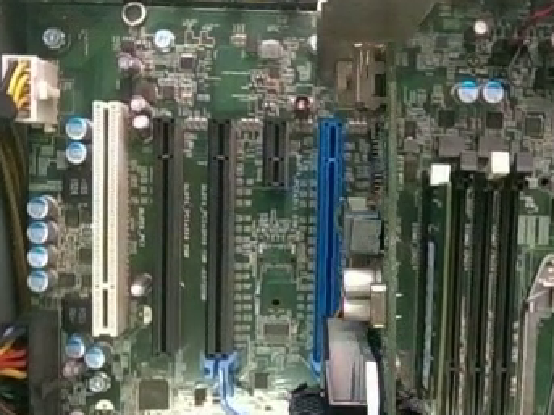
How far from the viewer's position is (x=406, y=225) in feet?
0.79

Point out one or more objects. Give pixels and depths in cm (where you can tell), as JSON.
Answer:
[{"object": "motherboard", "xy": [270, 304], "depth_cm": 24.6}, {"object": "graphics card", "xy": [352, 385]}]

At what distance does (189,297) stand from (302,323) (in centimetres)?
4.5

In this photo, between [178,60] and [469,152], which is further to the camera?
[178,60]

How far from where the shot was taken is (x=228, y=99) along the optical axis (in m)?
0.24

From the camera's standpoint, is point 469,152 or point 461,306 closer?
point 469,152

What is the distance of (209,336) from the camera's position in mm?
244

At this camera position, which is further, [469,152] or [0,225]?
[0,225]

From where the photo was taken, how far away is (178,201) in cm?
24.5

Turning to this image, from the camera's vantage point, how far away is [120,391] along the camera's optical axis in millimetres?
251

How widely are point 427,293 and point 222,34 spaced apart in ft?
0.41

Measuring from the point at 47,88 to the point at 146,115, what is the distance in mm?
35

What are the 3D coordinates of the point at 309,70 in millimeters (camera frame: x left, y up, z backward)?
(-12, 52, -242)

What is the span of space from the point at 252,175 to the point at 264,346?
66 mm

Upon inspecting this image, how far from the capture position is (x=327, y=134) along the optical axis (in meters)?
0.23

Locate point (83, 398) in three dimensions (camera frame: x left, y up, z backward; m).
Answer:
(0.075, -0.074, -0.251)

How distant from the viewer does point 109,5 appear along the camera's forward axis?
24.4cm

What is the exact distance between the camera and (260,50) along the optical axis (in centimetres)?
24.2
